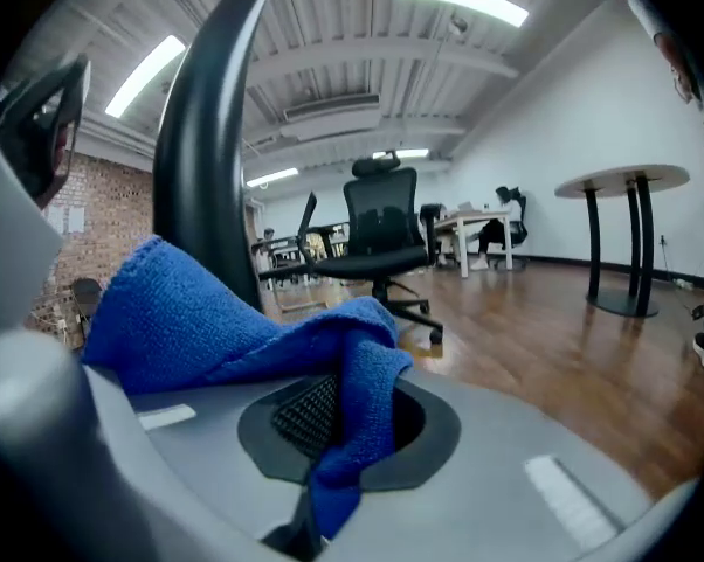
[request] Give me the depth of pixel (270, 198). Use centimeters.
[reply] Roughly 448.1 centimeters from the viewpoint.
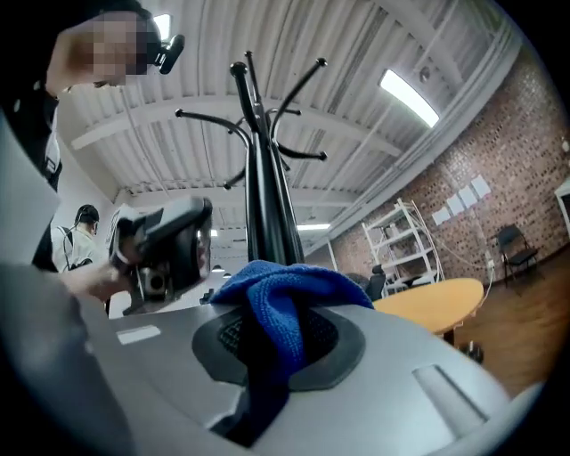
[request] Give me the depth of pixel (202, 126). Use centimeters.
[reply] Roughly 139.7 centimeters from the viewpoint.
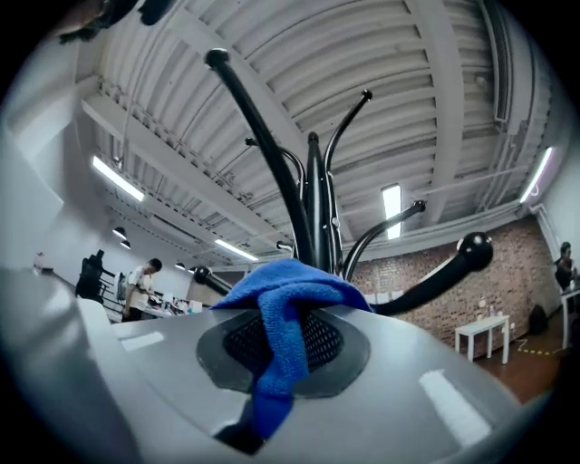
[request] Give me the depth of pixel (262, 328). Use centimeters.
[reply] Roughly 7.9 centimeters from the viewpoint.
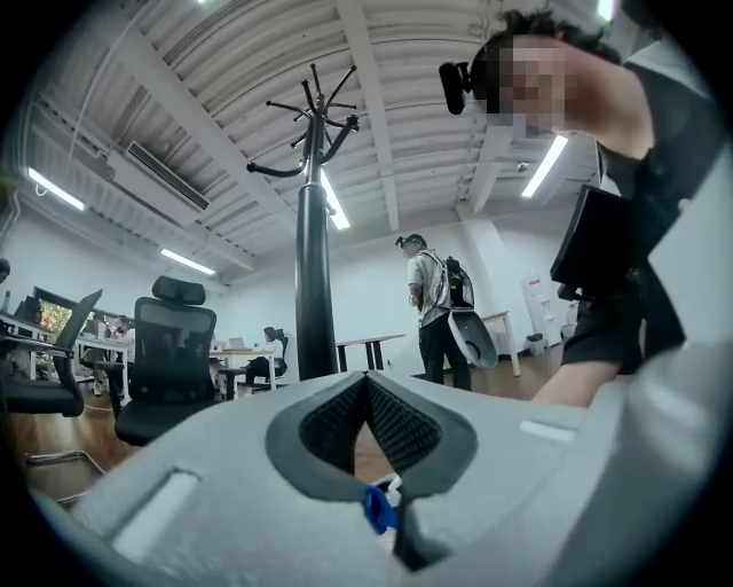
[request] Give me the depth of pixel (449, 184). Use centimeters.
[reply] Roughly 264.9 centimeters from the viewpoint.
